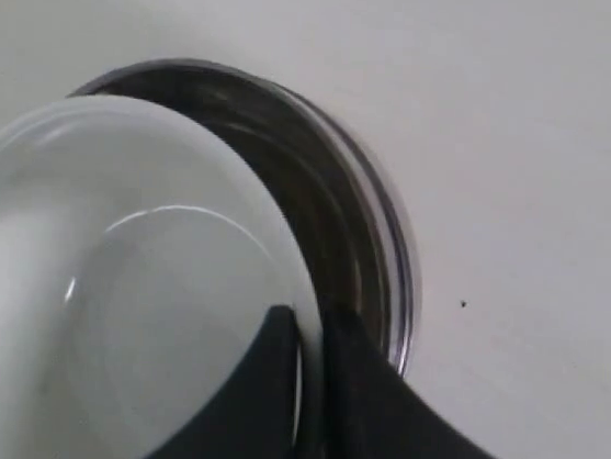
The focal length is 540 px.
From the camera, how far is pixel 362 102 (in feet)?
0.71

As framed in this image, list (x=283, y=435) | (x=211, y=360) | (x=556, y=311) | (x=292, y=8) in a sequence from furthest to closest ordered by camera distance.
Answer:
(x=292, y=8)
(x=556, y=311)
(x=211, y=360)
(x=283, y=435)

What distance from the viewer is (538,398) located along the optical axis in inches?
7.62

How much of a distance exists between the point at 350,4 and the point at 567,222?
0.12 meters

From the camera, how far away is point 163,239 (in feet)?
0.53

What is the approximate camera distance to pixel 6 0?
289 millimetres

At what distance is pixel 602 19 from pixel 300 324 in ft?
0.51

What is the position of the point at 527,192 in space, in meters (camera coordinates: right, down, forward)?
(0.079, -0.013, 0.193)

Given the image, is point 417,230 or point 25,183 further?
point 417,230

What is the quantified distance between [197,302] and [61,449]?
0.06 metres

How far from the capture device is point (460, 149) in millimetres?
201

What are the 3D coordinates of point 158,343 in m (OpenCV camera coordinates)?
(-0.042, 0.033, 0.160)

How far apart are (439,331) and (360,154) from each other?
75 millimetres

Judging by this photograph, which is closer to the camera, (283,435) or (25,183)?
(283,435)

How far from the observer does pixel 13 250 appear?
162 millimetres

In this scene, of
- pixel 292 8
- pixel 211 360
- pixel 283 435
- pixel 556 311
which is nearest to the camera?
pixel 283 435

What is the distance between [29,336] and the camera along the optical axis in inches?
6.54

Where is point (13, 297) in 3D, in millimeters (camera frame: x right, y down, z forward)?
(-86, 20, 164)

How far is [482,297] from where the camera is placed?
0.655ft

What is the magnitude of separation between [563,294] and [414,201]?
0.06 m

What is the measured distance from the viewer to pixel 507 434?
0.649 feet

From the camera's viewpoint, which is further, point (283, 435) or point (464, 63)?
point (464, 63)

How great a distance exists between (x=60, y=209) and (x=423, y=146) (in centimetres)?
12.9
